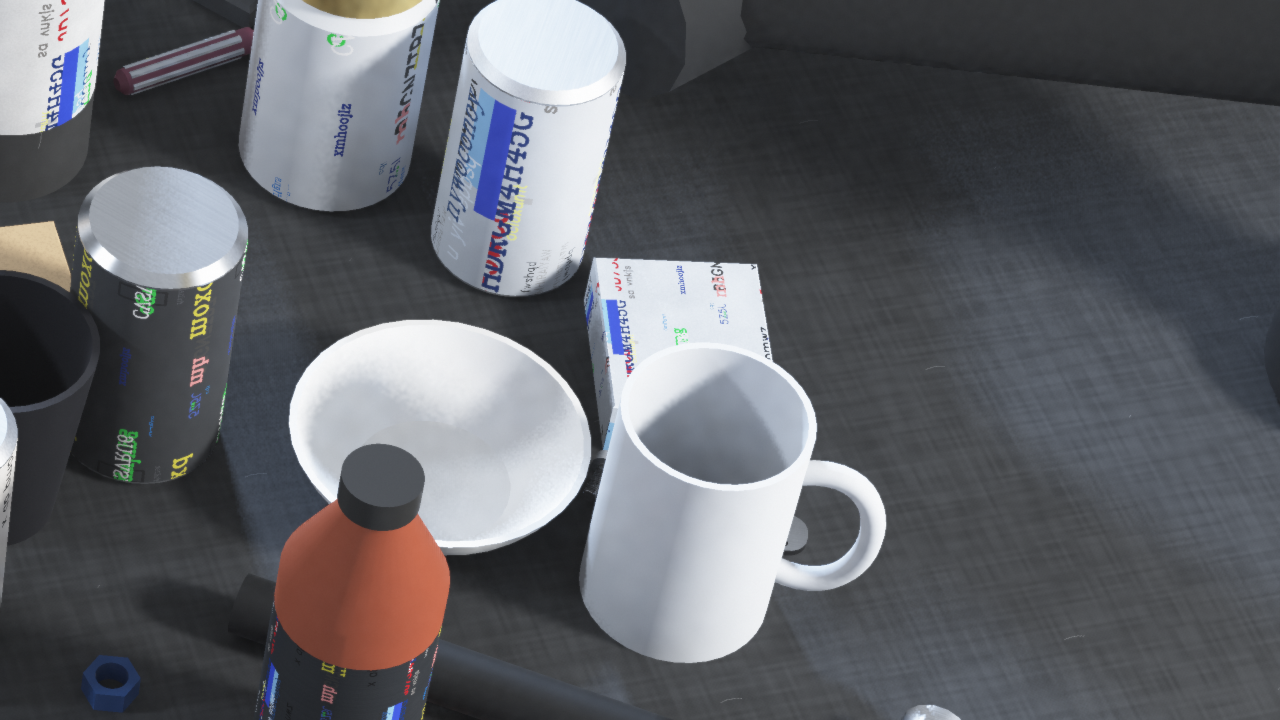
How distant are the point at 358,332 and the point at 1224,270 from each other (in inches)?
16.03

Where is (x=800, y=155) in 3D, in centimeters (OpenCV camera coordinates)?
(7.1, -9.1, 204.3)

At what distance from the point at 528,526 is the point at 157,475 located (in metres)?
0.15

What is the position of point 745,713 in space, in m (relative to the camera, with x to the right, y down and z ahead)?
(0.042, 0.140, 1.820)

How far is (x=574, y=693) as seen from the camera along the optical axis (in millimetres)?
1780

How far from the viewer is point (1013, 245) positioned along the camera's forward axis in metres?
2.03

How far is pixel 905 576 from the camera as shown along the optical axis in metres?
1.88

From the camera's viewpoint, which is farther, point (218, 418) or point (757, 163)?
point (757, 163)

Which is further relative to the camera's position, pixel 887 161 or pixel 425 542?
pixel 887 161

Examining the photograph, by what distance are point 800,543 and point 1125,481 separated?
153 millimetres

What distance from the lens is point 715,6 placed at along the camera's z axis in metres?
1.91

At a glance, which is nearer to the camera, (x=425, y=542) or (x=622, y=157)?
(x=425, y=542)

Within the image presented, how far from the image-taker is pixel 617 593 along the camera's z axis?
1818 mm

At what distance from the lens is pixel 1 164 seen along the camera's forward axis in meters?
1.93

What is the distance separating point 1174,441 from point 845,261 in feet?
0.54

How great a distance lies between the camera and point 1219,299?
2.02 meters

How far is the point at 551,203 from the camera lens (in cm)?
191.1
